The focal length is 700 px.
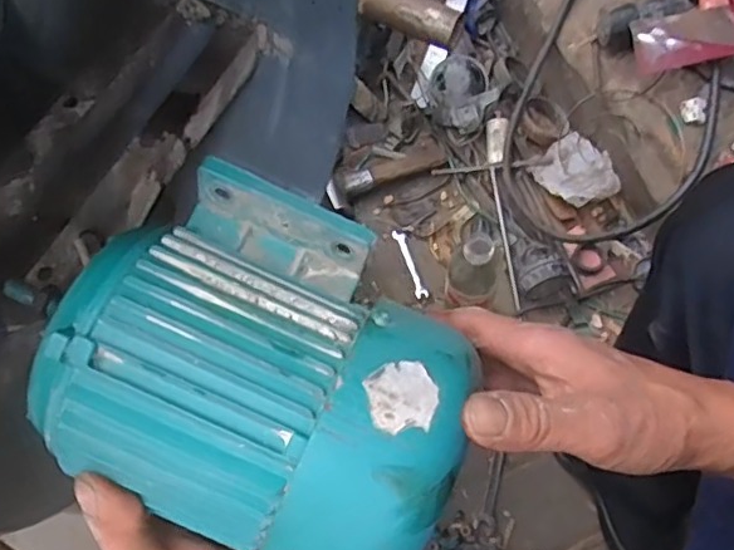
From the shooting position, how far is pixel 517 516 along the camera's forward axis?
870 mm

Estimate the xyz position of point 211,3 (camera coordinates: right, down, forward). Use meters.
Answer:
(-0.115, -0.201, 0.536)

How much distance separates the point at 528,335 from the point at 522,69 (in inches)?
35.11

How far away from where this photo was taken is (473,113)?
1060mm

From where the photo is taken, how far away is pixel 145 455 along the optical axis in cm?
29.0

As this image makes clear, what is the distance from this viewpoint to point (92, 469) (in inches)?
11.59

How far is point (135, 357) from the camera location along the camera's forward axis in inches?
11.14

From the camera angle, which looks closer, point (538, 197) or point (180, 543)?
point (180, 543)

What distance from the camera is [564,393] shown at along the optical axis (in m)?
0.314

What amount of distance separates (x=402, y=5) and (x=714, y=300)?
0.902 ft

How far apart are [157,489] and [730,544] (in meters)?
0.371

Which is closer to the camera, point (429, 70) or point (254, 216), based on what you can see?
point (254, 216)

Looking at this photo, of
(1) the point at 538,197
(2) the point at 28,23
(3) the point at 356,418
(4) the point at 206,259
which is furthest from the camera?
(1) the point at 538,197

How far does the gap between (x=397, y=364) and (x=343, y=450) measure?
41 mm

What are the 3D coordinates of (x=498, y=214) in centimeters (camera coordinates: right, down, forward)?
(19.4, -8.9, 103.5)

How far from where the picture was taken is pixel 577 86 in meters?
1.009

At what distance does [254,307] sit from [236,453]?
6.1 cm

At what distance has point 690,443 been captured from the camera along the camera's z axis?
304mm

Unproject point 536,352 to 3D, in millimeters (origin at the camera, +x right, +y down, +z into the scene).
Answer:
(80, 37, 329)

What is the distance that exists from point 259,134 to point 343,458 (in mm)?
357

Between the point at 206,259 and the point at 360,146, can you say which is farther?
the point at 360,146

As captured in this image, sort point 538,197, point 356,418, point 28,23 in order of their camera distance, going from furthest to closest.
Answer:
point 538,197 > point 28,23 > point 356,418

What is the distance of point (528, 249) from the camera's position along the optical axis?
38.22 inches
